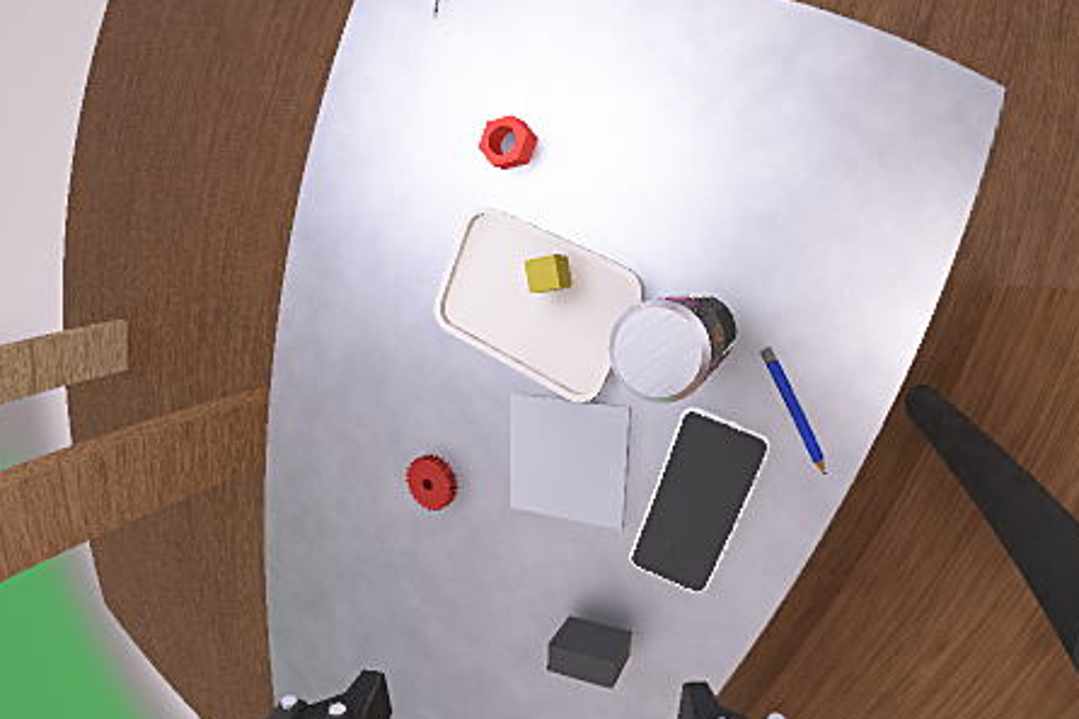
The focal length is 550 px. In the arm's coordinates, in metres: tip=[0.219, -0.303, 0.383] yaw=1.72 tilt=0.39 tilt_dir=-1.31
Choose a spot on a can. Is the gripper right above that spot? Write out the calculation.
Can: pixel (671, 344)
Going straight down, the gripper lands at: (702, 441)
Gap right in the picture ~ 0.000 m
Gap up in the picture ~ 0.085 m
Picture right, in the arm's axes = (cos(yaw), sin(yaw)) = (cos(1.72), sin(1.72)) = (-0.149, 0.989)
Picture up, in the arm's axes = (-sin(yaw), cos(yaw)) = (-0.989, -0.149)
Move = gap right * picture right + gap up * picture up = 0.000 * (-0.149, 0.989) + 0.085 * (-0.989, -0.149) = (-0.084, -0.013) m
Target = tip + move = (0.219, -0.303) + (-0.084, -0.013) = (0.135, -0.316) m
Length of the move = sqrt((-0.084)**2 + (-0.013)**2) = 0.085 m
Lined up (within 0.02 m)? 0.085 >= 0.02, so no
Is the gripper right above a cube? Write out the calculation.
Cube: pixel (547, 274)
Going straight down, the gripper lands at: (702, 441)
Gap right in the picture ~ -0.116 m
Gap up in the picture ~ 0.118 m
Picture right, in the arm's axes = (cos(yaw), sin(yaw)) = (cos(1.72), sin(1.72)) = (-0.149, 0.989)
Picture up, in the arm's axes = (-sin(yaw), cos(yaw)) = (-0.989, -0.149)
Move = gap right * picture right + gap up * picture up = -0.116 * (-0.149, 0.989) + 0.118 * (-0.989, -0.149) = (-0.099, -0.132) m
Target = tip + move = (0.219, -0.303) + (-0.099, -0.132) = (0.120, -0.435) m
Length of the move = sqrt((-0.099)**2 + (-0.132)**2) = 0.165 m
Lined up (within 0.02 m)? 0.165 >= 0.02, so no
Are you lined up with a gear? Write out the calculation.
Gear: pixel (431, 482)
Going straight down, the gripper lands at: (702, 441)
Gap right in the picture ~ -0.243 m
Gap up in the picture ~ -0.072 m
Picture right, in the arm's axes = (cos(yaw), sin(yaw)) = (cos(1.72), sin(1.72)) = (-0.149, 0.989)
Picture up, in the arm's axes = (-sin(yaw), cos(yaw)) = (-0.989, -0.149)
Move = gap right * picture right + gap up * picture up = -0.243 * (-0.149, 0.989) + (-0.072) * (-0.989, -0.149) = (0.107, -0.230) m
Target = tip + move = (0.219, -0.303) + (0.107, -0.230) = (0.326, -0.533) m
Length of the move = sqrt(0.107**2 + (-0.230)**2) = 0.254 m
Lined up (within 0.02 m)? 0.254 >= 0.02, so no
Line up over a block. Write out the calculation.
Block: pixel (589, 652)
Going straight down, the gripper lands at: (702, 441)
Gap right in the picture ~ -0.070 m
Gap up in the picture ~ -0.190 m
Picture right, in the arm's axes = (cos(yaw), sin(yaw)) = (cos(1.72), sin(1.72)) = (-0.149, 0.989)
Picture up, in the arm's axes = (-sin(yaw), cos(yaw)) = (-0.989, -0.149)
Move = gap right * picture right + gap up * picture up = -0.070 * (-0.149, 0.989) + (-0.190) * (-0.989, -0.149) = (0.198, -0.041) m
Target = tip + move = (0.219, -0.303) + (0.198, -0.041) = (0.417, -0.344) m
Length of the move = sqrt(0.198**2 + (-0.041)**2) = 0.202 m
Lined up before the move (within 0.02 m)? 0.202 >= 0.02, so no
